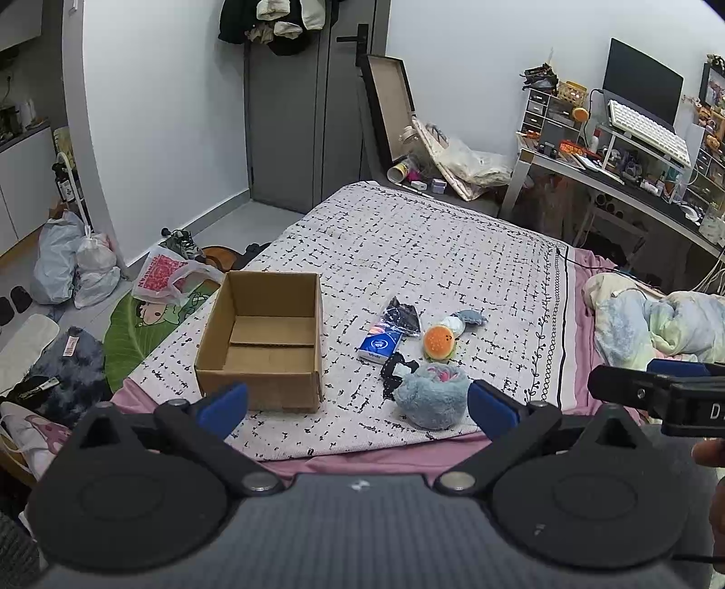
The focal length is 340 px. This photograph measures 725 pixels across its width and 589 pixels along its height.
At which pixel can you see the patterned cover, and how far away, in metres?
(430, 244), 0.757 metres

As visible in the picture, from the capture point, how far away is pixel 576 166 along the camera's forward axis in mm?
739

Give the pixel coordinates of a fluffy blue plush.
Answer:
(430,398)

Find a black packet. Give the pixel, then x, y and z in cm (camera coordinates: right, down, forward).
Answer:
(401,315), at (6.8, 2.1, 54.7)

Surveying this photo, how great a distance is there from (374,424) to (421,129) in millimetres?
1000

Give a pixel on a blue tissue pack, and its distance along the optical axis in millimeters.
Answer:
(378, 344), 506 millimeters

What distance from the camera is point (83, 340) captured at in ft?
3.190

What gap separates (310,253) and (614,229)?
1.134 meters

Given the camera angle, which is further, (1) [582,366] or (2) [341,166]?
(2) [341,166]

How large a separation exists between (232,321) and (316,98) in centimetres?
129.1

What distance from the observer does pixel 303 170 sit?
1635 millimetres

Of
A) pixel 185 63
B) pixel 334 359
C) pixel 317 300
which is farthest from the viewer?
pixel 185 63

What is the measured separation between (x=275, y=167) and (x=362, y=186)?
0.938 metres

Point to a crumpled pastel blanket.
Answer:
(657, 326)

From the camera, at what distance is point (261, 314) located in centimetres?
55.6

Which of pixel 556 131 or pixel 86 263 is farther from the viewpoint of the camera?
pixel 86 263

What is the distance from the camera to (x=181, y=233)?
1.340m

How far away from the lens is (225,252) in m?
1.468

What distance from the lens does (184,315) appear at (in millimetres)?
1122

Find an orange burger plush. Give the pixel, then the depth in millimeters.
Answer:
[439,342], 489 millimeters

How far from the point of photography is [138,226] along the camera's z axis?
1230mm

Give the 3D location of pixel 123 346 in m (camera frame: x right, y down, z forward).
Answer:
(-0.844, 0.158, 0.989)

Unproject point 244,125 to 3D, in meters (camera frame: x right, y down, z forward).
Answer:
(-0.622, -0.962, 1.586)
